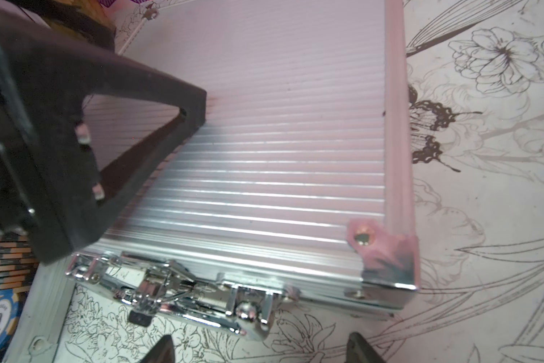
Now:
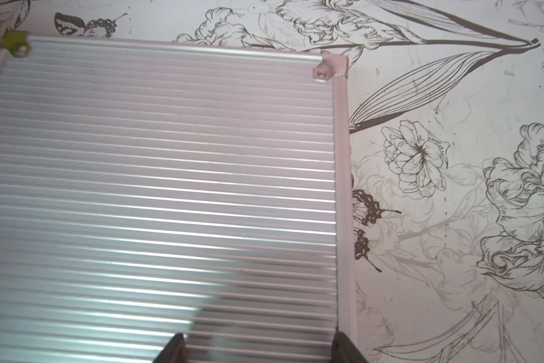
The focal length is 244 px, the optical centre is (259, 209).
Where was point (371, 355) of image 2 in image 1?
[453, 255]
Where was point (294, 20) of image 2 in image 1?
out of view
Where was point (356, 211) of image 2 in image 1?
[423, 119]
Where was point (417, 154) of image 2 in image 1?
[498, 55]
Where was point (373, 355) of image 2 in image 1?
[456, 255]
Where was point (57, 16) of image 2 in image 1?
hidden
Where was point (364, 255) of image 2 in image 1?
[436, 158]
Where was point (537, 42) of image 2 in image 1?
out of view
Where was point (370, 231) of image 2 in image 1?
[442, 135]
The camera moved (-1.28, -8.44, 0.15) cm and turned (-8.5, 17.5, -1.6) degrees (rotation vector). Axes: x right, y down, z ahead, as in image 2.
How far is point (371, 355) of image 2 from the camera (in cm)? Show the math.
Same point in image 1: (453, 255)
Lens distortion: small, but non-square pixels can throw off triangulation
Depth by eye ≈ 15.9 cm
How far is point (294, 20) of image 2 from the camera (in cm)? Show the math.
Same point in image 1: out of view, so can't triangulate
Depth by eye ≈ 24.2 cm
